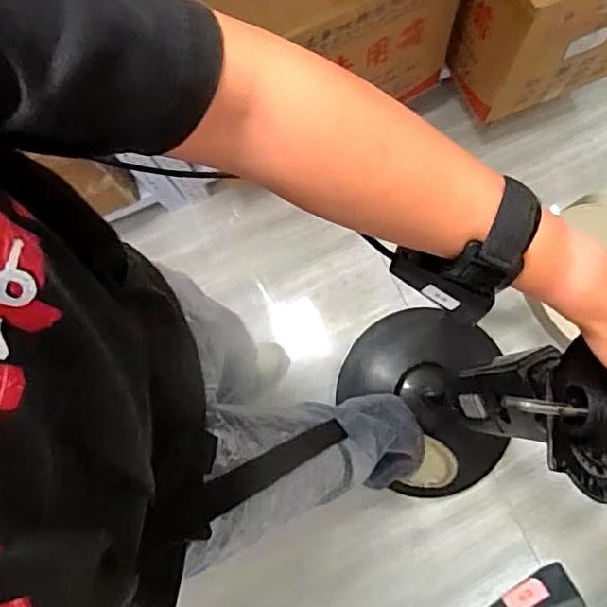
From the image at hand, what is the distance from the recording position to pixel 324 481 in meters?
0.76

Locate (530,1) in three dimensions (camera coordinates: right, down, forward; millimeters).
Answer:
(410, -545, 917)

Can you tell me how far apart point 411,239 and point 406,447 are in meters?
0.85

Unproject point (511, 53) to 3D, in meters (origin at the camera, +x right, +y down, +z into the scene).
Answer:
(0.433, -0.521, 1.080)

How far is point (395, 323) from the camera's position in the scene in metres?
1.36

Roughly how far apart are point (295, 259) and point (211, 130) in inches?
45.71

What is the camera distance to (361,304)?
1.40 meters

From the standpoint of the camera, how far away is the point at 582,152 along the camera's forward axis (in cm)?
144.9

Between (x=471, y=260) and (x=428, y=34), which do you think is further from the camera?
(x=428, y=34)

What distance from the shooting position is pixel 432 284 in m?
0.36

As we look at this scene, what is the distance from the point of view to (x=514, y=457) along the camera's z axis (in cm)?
131.4

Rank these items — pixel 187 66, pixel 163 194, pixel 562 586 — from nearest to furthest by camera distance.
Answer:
pixel 187 66
pixel 562 586
pixel 163 194

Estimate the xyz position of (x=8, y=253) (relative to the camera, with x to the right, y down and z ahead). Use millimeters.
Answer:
(-119, -23, 253)

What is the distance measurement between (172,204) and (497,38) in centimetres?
87.2

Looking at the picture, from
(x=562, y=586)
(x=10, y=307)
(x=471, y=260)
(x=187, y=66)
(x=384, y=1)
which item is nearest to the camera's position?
(x=187, y=66)

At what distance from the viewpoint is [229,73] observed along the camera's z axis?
25.9 cm

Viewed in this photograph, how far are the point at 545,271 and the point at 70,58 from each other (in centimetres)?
25.3

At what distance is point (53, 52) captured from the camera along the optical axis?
21.7cm

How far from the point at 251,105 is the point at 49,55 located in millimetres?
87

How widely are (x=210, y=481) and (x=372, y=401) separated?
2.089 ft

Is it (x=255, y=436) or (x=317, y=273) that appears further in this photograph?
(x=317, y=273)

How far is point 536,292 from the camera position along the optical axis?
0.32 m

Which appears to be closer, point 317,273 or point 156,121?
point 156,121
